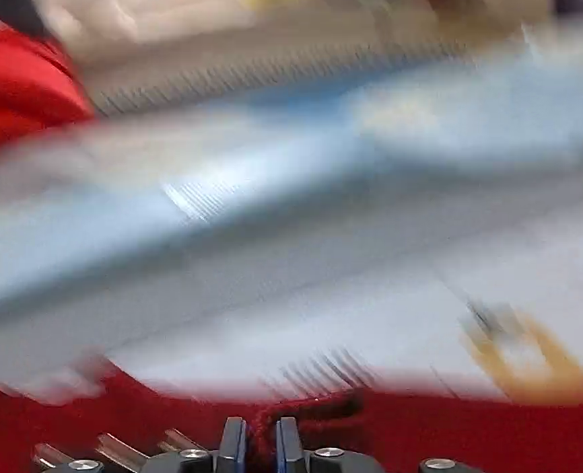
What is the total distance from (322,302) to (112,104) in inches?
32.00

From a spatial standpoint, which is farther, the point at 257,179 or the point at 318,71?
the point at 318,71

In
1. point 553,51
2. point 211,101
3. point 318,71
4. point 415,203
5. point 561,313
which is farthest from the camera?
point 318,71

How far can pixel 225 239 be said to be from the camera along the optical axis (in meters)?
0.437

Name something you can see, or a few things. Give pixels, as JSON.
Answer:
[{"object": "red sweater", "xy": [570, 466]}]

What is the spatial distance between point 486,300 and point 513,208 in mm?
145

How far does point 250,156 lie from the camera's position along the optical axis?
1.702 feet

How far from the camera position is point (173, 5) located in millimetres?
1020

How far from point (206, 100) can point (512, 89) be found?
0.522 m

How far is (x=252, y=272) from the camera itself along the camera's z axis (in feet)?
1.277

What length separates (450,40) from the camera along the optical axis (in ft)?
3.769

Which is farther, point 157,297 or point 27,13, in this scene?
point 27,13

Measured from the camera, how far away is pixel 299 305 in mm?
348

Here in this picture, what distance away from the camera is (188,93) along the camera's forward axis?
0.953 metres

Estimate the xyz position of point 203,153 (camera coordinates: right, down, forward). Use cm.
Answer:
(-9.8, -9.6, 56.4)

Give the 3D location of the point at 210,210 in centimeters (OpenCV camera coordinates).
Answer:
(-7.1, -2.3, 44.3)

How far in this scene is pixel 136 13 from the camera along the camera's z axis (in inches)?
39.65

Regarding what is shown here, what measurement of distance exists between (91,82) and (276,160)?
686 mm
